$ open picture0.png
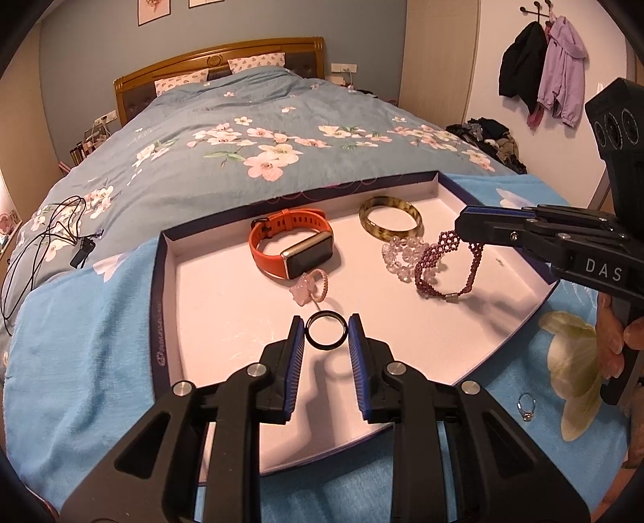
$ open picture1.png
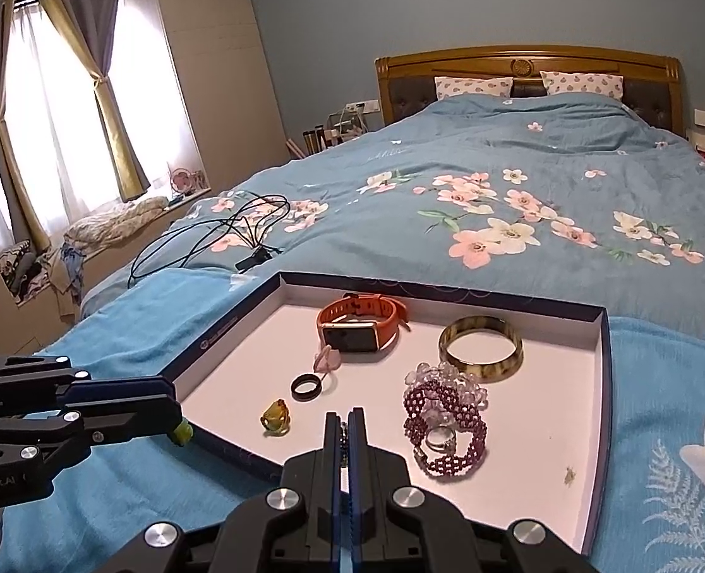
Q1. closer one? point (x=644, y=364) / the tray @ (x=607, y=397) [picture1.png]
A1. Closer: the tray @ (x=607, y=397)

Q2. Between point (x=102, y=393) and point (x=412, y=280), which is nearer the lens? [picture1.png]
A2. Should be point (x=102, y=393).

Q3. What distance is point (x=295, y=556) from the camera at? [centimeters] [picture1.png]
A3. Maybe 6.2 centimeters.

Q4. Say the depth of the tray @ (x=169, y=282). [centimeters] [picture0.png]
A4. Approximately 16.5 centimeters.

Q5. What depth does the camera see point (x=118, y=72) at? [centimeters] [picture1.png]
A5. The depth is 196.5 centimeters.

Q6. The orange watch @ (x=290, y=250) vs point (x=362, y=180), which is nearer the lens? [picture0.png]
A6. It's the orange watch @ (x=290, y=250).

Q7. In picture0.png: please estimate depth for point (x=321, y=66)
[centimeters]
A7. I'd estimate 163.4 centimeters.

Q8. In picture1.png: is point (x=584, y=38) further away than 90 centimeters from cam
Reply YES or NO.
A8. YES.

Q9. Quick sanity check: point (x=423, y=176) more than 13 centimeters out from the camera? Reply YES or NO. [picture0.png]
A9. YES.

